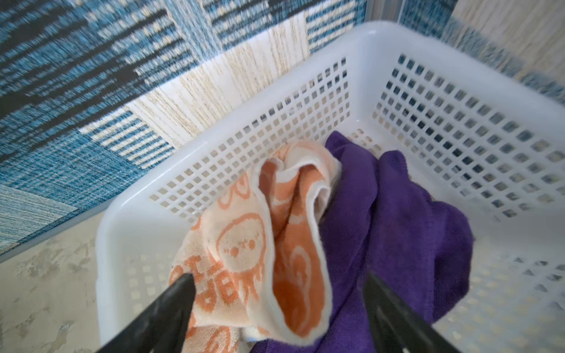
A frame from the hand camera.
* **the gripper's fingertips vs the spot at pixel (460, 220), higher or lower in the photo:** Lower.
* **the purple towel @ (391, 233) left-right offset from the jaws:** Right by 0.087 m.
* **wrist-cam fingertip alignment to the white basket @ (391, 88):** Right by 0.130 m, up by 0.067 m.
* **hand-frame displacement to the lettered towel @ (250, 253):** Left by 0.020 m, down by 0.027 m, forward by 0.045 m.
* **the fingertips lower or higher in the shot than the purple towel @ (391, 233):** Lower.
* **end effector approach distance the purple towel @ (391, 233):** 0.053 m.
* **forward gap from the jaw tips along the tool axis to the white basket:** 0.178 m.
